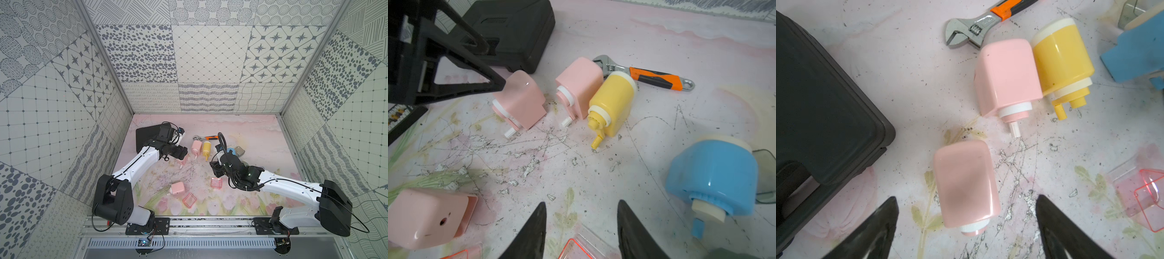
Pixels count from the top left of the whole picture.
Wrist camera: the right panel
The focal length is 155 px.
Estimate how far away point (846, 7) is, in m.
0.231
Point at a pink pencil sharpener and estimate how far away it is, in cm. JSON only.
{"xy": [965, 186], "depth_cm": 13.4}
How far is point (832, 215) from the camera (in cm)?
19.4
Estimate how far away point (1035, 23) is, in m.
0.247
